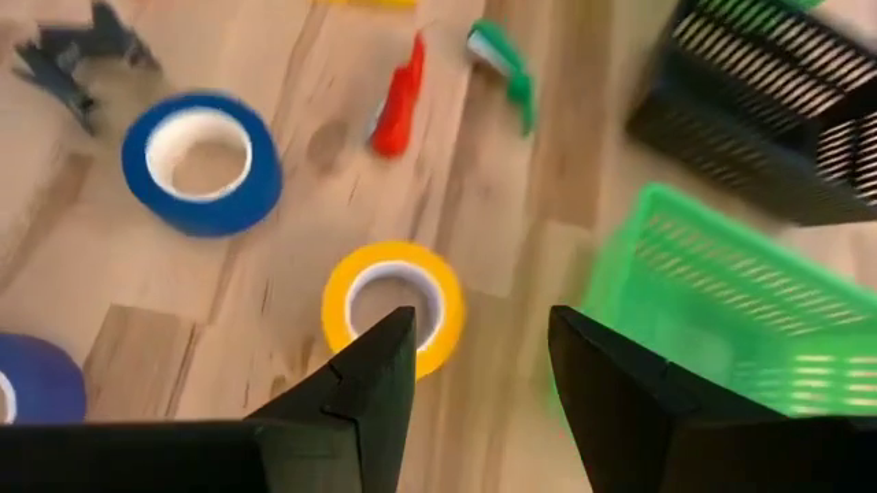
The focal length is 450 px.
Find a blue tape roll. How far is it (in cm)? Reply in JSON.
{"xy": [193, 117], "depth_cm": 20.5}
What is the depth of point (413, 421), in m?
0.210
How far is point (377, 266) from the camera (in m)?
0.203
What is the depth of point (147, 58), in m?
0.221
